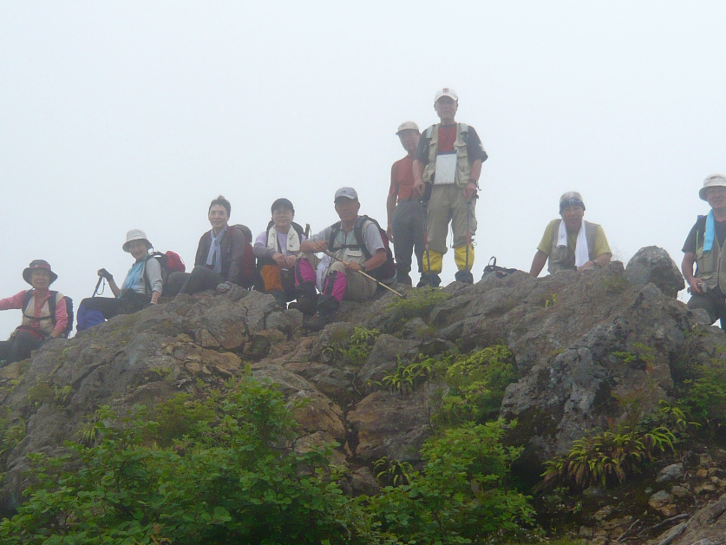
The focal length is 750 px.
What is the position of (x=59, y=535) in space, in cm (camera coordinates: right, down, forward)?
(-190, 165, 475)

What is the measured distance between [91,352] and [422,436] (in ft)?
17.7

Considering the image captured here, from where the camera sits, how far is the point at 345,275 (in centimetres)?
1169

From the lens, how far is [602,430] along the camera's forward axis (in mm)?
7140

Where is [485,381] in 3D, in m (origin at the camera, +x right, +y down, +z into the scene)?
(1.37, 1.22, 8.33)

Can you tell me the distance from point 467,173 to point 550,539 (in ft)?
23.0

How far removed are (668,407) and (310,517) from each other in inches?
158

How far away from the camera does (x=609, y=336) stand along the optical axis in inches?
307

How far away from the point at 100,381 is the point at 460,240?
18.9 ft

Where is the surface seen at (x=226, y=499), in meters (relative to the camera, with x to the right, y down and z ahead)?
(-0.86, 1.44, 4.76)

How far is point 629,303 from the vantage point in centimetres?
836

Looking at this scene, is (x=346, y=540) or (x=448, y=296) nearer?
(x=346, y=540)

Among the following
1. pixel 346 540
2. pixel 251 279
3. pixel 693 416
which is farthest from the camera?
pixel 251 279

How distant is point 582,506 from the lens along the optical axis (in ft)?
21.8

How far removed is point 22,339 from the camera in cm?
1331

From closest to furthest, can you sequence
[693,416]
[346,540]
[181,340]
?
1. [346,540]
2. [693,416]
3. [181,340]

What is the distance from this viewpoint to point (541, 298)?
9.94 m

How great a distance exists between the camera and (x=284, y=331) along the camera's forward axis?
1171cm

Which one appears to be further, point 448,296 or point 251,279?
point 251,279

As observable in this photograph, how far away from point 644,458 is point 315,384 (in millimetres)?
4237

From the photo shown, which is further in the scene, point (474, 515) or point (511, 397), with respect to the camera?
point (511, 397)

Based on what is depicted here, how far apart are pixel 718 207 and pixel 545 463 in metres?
4.44

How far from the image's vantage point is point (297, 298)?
12.2 meters
